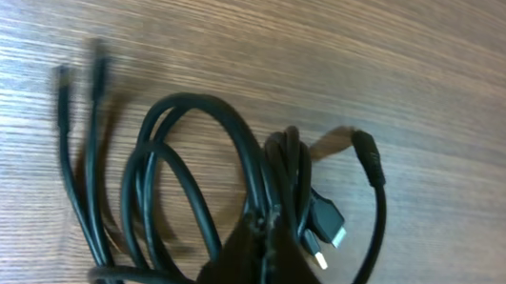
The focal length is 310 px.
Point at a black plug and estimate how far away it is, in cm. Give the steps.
Pixel: (325, 220)
Opposite edges: (312, 229), (335, 208)
Size in pixels = sqrt((335 - 312)**2 + (229 - 208)**2) = 31 px
True size ~ 2.1 cm
Depth = focal length * true size / size in pixels = 310 * 2.1 / 31 = 21.0 cm
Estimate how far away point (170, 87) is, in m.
0.174
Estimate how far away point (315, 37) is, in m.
0.201
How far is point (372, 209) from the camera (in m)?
0.222
